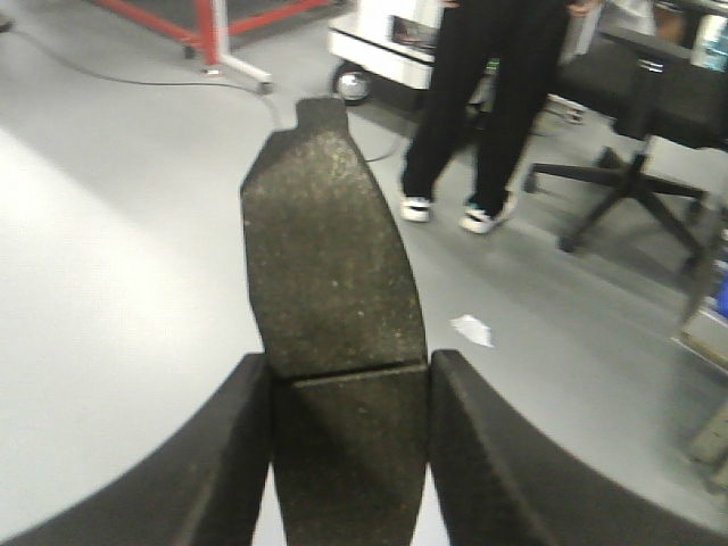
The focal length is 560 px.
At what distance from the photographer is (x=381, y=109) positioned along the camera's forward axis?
249.7 cm

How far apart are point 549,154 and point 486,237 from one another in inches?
28.55

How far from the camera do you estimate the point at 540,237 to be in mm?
1908

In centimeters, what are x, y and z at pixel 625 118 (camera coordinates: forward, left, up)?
(163.5, -79.2, 37.4)

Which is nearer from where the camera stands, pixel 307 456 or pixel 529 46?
pixel 307 456

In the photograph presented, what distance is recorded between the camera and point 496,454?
80 millimetres

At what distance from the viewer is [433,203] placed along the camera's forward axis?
2.003m

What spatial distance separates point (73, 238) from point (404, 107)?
53.38 inches

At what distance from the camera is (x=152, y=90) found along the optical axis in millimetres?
2444

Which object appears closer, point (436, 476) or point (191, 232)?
point (436, 476)

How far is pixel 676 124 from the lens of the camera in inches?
63.88

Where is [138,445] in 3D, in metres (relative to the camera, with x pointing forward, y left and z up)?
(1.239, 0.466, -0.433)

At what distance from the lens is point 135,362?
1.398 metres

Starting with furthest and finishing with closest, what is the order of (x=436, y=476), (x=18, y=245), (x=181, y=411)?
1. (x=18, y=245)
2. (x=181, y=411)
3. (x=436, y=476)

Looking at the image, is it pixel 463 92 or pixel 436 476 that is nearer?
pixel 436 476

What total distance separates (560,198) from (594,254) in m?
0.311

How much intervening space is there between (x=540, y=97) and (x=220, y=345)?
1.100 metres

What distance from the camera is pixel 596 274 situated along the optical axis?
178.6cm

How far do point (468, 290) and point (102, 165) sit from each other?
134.3 centimetres

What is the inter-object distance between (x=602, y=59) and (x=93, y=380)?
5.743 feet

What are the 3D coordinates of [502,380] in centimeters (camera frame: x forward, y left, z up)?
(144.5, -38.8, -34.0)

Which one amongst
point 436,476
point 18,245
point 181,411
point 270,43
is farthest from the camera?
point 270,43

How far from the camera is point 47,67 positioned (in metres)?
2.535
